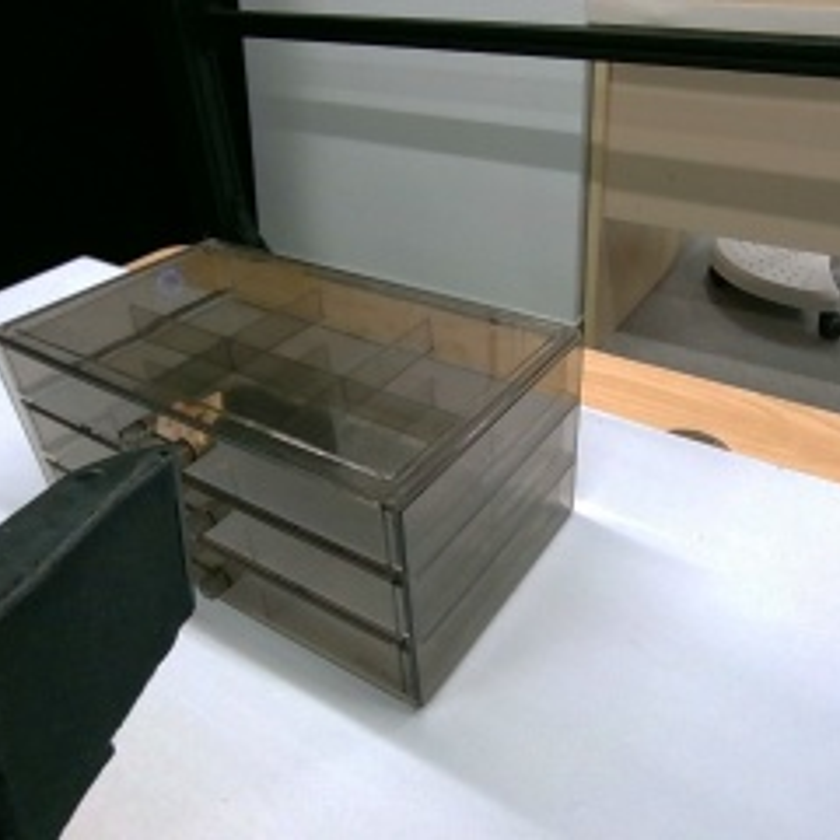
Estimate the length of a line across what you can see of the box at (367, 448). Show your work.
Actual size ≈ 25.0 cm
Edge pixels: (79, 295), (543, 541)
Size in pixels = √((543 - 79)² + (541 - 295)²) = 525 px
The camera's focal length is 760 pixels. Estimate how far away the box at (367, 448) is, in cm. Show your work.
Depth = focal length × actual size / size in pixels = 760 × 25.0 / 525 = 36.2 cm
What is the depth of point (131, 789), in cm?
26.8
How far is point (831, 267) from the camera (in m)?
1.92
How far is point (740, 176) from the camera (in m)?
1.37
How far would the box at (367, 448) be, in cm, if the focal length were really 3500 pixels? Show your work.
Depth = focal length × actual size / size in pixels = 3500 × 25.0 / 525 = 166.7 cm
